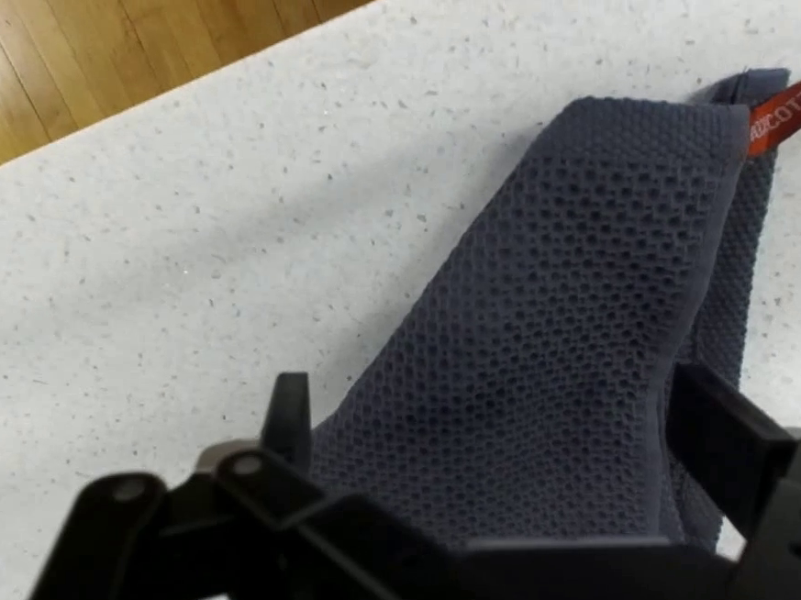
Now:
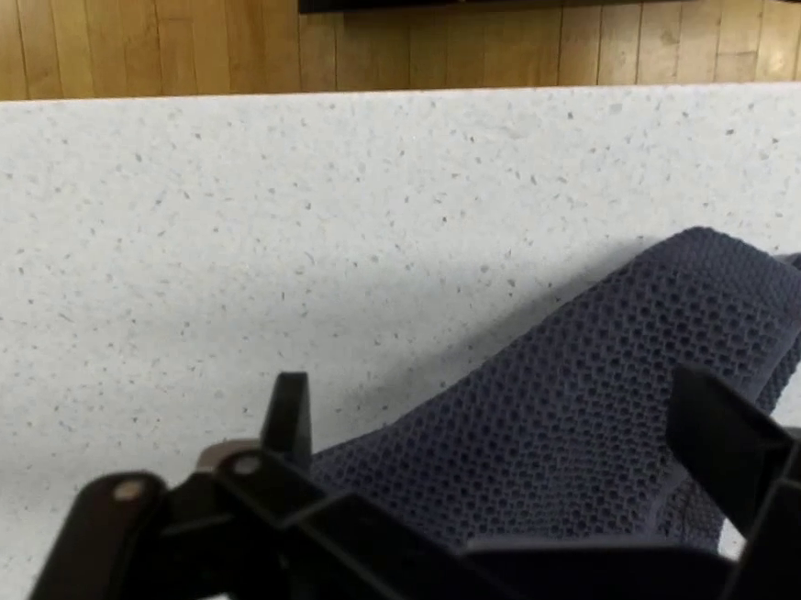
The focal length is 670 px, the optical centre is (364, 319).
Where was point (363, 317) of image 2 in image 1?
[293, 299]
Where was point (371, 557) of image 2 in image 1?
on the gripper
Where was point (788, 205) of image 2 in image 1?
[697, 27]
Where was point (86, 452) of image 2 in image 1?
hidden
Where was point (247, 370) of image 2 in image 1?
[210, 381]
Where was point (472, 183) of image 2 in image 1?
[341, 129]
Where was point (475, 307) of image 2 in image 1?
[396, 254]
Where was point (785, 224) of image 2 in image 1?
[701, 50]
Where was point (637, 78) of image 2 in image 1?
out of view
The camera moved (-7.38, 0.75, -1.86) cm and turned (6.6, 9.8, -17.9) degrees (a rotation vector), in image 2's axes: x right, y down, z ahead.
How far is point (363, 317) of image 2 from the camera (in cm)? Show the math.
In image 1: (293, 299)
Lens distortion: small
With the camera's turn undone = (293, 299) rotated by (-6.6, -9.8, 17.9) degrees = (173, 336)
Shift in x = 173 - 363 = -190 px
Pixels from centre = 173 - 364 = -191 px
Depth = (focal length × move right - pixels from centre × move ahead) / shift = (670 × (-7.38) - (-191) × (-1.86)) / (-190) = (-4944.6 - 355.26) / (-190) = -5299.86 / (-190) = 27.9 cm
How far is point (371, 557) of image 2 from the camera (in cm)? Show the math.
In image 1: it moves with the camera, so can't triangulate
Estimated depth ≈ 8.5 cm
